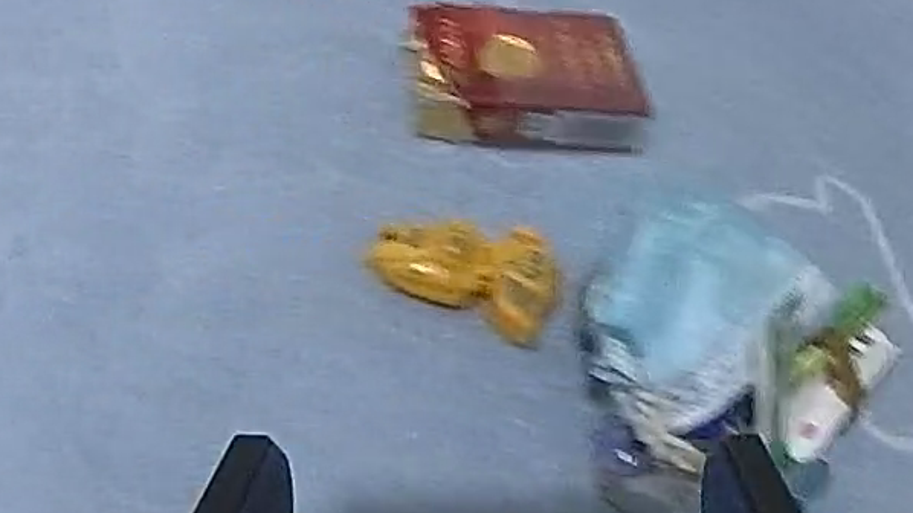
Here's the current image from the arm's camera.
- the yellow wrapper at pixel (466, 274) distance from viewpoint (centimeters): 29.0
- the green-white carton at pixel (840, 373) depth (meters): 0.303
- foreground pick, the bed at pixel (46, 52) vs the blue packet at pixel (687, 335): blue packet
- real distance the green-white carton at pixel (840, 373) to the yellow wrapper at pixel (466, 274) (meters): 0.132
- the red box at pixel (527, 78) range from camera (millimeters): 337
